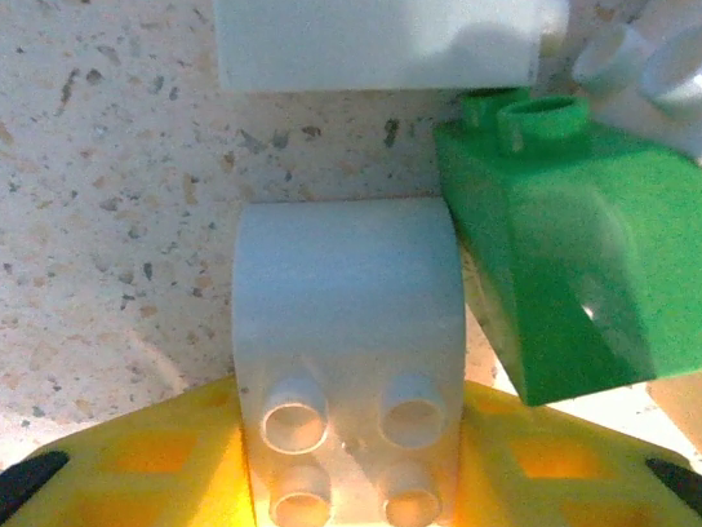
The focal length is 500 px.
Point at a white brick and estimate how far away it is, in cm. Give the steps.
Pixel: (347, 337)
Opposite edges: (235, 365), (464, 363)
Apparent span = sqrt((464 - 235)**2 + (365 - 363)**2) = 229 px
Physical span ~ 3.3 cm
Depth = focal length * physical span / apparent span = 500 * 3.3 / 229 = 7.2 cm
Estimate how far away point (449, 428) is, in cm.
7.6
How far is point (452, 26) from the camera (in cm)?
5.8
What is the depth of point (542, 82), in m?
0.076
